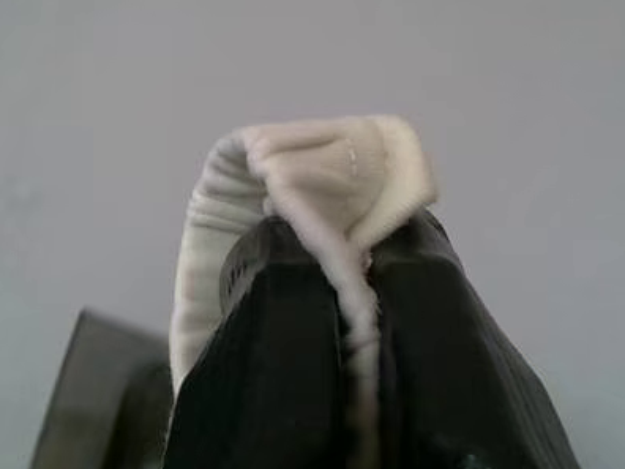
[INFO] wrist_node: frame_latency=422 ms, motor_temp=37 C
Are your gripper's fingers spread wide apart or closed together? They are closed together, pinching something between them.
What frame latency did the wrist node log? 422 ms
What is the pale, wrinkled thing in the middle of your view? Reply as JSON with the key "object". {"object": "piece of cloth"}
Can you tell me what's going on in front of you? My two black gripper fingers are pinching a cream-coloured piece of fabric, which is folded and bunched over their tips. Behind it is a plain, pale grey background. A blurry dark grey object is at the lower left.
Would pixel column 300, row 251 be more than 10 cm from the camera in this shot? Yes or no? No.
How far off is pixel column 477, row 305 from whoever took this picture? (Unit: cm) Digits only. 6.9
